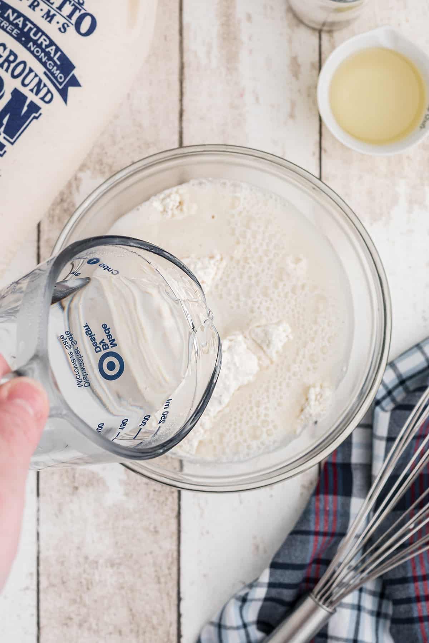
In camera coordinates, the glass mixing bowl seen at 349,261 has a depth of 0.597 meters.
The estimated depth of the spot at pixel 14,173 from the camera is 0.544 meters.
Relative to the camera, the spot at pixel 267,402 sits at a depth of 0.575 meters.
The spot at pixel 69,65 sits 0.538 meters from the camera.
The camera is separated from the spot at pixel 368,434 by 0.617 meters.
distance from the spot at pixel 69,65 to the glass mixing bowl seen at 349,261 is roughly 0.216 meters
